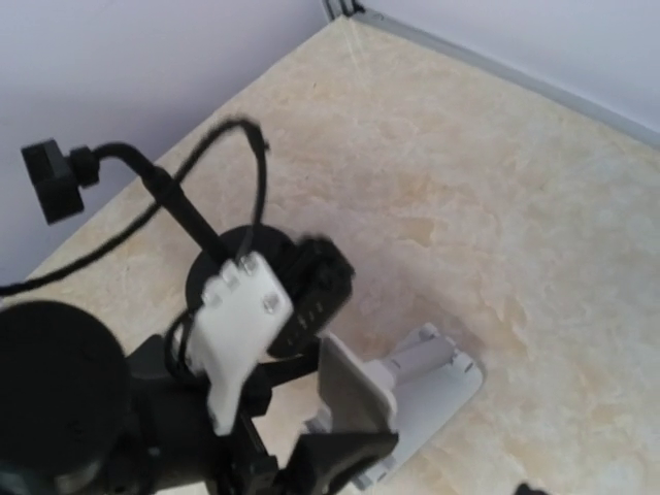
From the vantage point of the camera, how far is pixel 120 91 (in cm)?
59.6

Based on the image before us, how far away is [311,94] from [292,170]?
0.118 m

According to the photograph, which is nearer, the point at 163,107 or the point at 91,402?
the point at 91,402

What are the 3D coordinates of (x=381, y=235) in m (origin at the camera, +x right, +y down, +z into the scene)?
(0.048, -0.010, 0.453)

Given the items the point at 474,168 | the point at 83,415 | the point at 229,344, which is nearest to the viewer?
the point at 83,415

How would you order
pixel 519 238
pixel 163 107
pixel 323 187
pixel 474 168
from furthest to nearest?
pixel 163 107 > pixel 323 187 > pixel 474 168 > pixel 519 238

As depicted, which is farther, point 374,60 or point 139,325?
point 374,60

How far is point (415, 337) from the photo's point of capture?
389 millimetres

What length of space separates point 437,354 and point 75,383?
0.252 metres

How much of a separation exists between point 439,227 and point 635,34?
23.5cm

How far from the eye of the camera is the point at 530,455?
12.46 inches

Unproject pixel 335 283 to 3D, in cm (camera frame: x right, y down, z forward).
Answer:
(0.4, 1.4, 21.4)

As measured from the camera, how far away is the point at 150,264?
1.737ft

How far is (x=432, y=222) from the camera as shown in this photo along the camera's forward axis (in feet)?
1.454

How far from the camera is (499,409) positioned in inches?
13.37

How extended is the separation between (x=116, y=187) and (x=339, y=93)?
0.312 metres

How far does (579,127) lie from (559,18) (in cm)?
10.3

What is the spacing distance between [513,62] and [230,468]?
1.621ft

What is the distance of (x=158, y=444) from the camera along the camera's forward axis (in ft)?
0.708

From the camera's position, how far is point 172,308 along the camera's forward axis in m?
0.485

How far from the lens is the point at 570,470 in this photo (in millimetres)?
302

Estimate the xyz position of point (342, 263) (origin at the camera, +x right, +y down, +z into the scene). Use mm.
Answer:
(8, 7, 226)

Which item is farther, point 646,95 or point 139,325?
point 139,325
